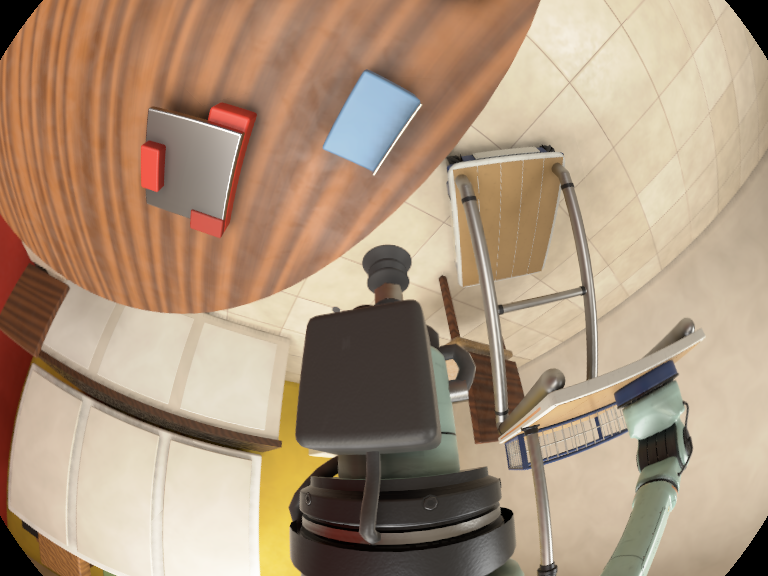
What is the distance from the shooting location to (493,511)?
4.9 centimetres

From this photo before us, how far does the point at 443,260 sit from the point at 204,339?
5.727 feet

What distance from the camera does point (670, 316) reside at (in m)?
1.42

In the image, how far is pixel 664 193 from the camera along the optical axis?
986 mm

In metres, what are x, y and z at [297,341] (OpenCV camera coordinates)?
(-0.716, 0.443, 2.120)

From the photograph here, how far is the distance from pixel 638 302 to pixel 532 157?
2.19m

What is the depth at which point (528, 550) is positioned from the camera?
1611 mm

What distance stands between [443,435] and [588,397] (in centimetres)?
49.7

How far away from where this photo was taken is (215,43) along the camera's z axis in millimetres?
152

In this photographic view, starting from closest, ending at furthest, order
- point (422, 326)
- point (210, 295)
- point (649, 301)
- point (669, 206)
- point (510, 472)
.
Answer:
1. point (422, 326)
2. point (210, 295)
3. point (669, 206)
4. point (649, 301)
5. point (510, 472)

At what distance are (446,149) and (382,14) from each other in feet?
0.55

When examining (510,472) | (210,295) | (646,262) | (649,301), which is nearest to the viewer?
(210,295)

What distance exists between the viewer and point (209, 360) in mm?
1594

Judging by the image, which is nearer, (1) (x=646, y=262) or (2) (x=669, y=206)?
(2) (x=669, y=206)

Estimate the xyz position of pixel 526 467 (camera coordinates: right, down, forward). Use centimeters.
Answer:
(41.4, 52.1, 58.3)

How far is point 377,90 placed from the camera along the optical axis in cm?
19.4

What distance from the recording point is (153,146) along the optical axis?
18.9cm

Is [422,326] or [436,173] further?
[436,173]

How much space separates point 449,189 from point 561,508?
10.152 feet

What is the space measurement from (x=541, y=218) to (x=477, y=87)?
41.61 inches

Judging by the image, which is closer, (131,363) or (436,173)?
(436,173)

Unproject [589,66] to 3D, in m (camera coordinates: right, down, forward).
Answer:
(0.833, -0.898, 0.589)

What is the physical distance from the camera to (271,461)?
87.11 inches
